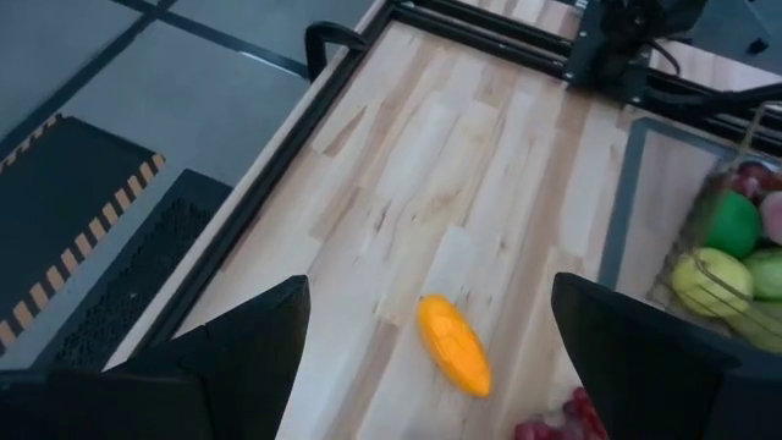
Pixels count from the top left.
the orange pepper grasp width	0.052 m
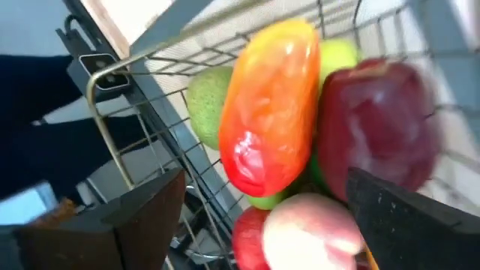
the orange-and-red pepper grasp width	0.054 m
